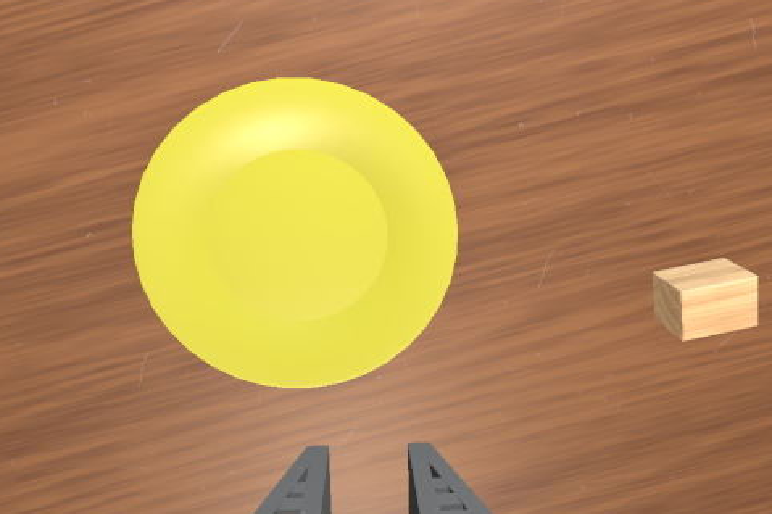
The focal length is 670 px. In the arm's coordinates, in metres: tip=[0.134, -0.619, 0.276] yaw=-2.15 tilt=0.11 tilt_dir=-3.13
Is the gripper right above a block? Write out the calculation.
Block: pixel (706, 298)
Where the gripper would land: (331, 163)
Offset right in the image: about 0.228 m
Offset up in the image: about -0.086 m
Image right, in the arm's axes = (cos(yaw), sin(yaw)) = (cos(-2.15), sin(-2.15)) = (-0.547, -0.837)
Image up, in the arm's axes = (-sin(yaw), cos(yaw)) = (0.837, -0.547)
Move = offset right * image right + offset up * image up = 0.228 * (-0.547, -0.837) + (-0.086) * (0.837, -0.547) = (-0.197, -0.144) m
Goal = tip + move = (0.134, -0.619) + (-0.197, -0.144) = (-0.063, -0.763) m
Length of the move = sqrt((-0.197)^2 + (-0.144)^2) = 0.244 m
Lined up (within 0.02 m)? 0.244 >= 0.02, so no
